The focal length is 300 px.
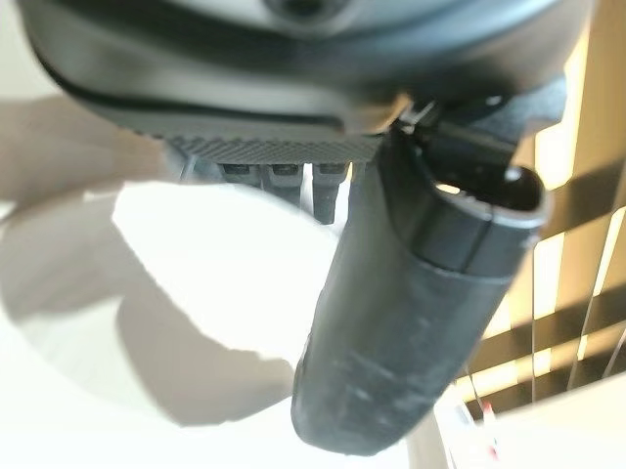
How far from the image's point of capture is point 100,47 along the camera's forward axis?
0.044 metres

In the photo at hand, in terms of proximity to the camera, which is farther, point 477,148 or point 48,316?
point 48,316

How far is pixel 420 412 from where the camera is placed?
75mm

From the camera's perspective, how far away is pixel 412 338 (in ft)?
0.202

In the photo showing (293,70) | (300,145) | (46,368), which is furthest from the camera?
(46,368)

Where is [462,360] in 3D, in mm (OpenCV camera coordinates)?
(30, 25, 66)

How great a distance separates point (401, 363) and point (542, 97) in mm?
57

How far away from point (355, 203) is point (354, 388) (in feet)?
0.151

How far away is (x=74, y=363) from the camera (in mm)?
111

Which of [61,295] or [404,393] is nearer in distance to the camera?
[404,393]

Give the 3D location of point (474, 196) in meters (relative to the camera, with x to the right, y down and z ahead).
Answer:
(0.030, -0.010, 0.060)

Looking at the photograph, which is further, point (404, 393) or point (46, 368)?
point (46, 368)

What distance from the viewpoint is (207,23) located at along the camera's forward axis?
1.60 inches

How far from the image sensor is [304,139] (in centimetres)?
6.7

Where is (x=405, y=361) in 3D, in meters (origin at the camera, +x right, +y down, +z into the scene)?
(0.017, 0.025, 0.065)

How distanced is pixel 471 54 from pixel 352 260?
4.1cm

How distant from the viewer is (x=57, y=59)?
4.7 cm

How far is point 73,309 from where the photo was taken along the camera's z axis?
0.380ft

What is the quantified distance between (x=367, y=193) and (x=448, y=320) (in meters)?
0.030

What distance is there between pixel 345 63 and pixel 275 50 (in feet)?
0.035

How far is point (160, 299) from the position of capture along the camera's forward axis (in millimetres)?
129

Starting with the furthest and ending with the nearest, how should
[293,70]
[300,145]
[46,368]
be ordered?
[46,368]
[300,145]
[293,70]

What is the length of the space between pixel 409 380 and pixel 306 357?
30 millimetres
